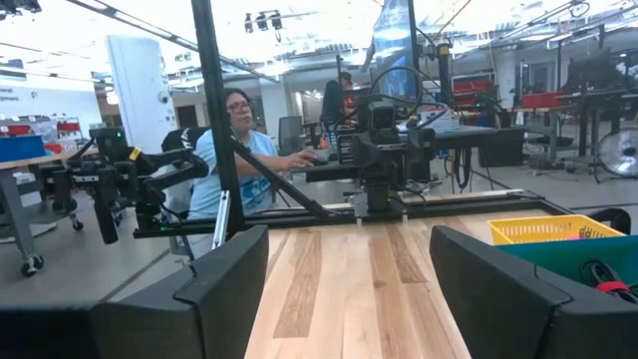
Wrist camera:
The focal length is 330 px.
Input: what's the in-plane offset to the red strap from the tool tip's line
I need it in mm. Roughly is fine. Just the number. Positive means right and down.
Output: (327, 189)
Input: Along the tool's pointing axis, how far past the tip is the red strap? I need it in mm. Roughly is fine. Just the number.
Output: 213
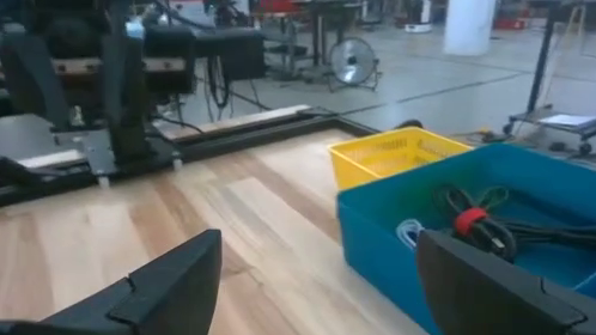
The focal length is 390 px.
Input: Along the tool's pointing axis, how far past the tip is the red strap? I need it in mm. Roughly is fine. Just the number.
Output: 239
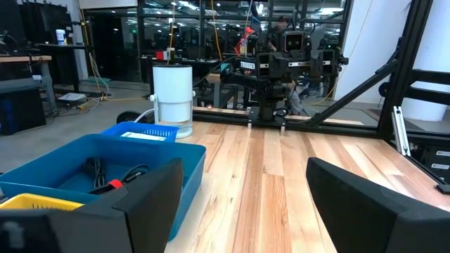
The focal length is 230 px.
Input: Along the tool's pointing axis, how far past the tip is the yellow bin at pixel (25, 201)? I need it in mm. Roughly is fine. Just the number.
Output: 133
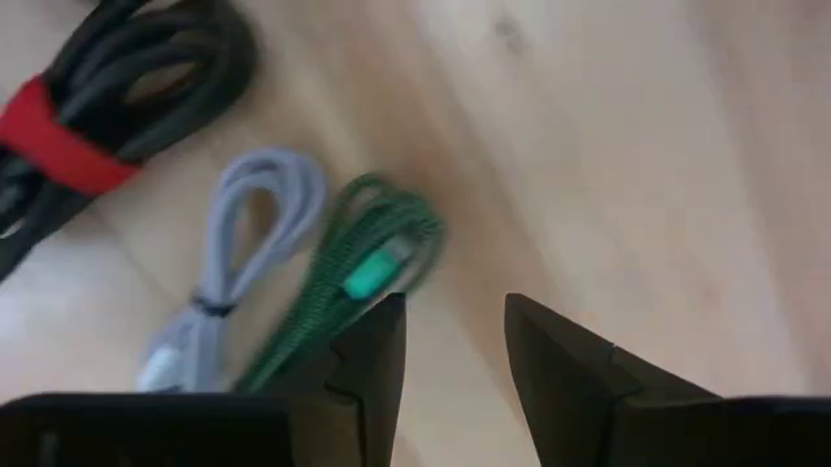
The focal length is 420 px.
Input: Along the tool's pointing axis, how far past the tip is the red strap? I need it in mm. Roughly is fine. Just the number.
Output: 25
